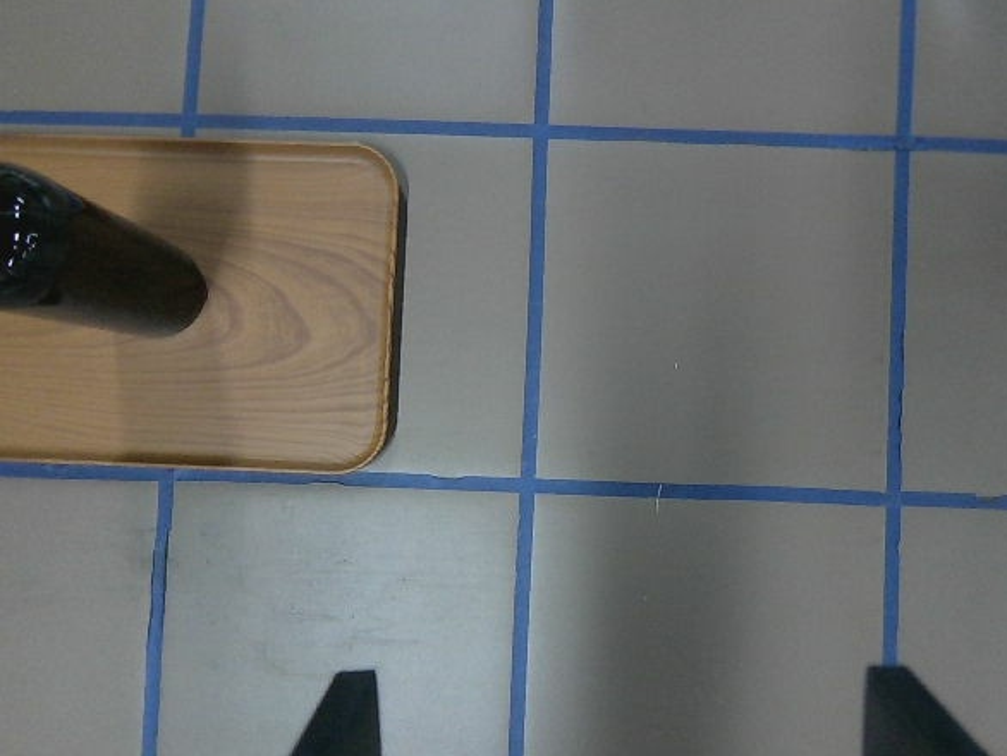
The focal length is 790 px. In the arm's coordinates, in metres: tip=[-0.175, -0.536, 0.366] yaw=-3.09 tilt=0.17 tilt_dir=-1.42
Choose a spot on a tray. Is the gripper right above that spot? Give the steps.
Tray: at (275, 382)
Spot straight below the gripper: (584, 523)
Gap right in the image ≈ -0.205 m
Gap up in the image ≈ 0.095 m
Image right, in the arm's axes = (cos(yaw), sin(yaw)) = (cos(-3.09), sin(-3.09)) = (-0.999, -0.052)
Image up, in the arm's axes = (-sin(yaw), cos(yaw)) = (0.052, -0.999)
Move = gap right × image right + gap up × image up = -0.205 × (-0.999, -0.052) + 0.095 × (0.052, -0.999) = (0.210, -0.084) m
Target = tip + move = (-0.175, -0.536) + (0.210, -0.084) = (0.035, -0.620) m
Length of the move = √(0.210² + (-0.084)²) = 0.226 m
Lined up (within 0.02 m)? 0.226 ≥ 0.02, so no
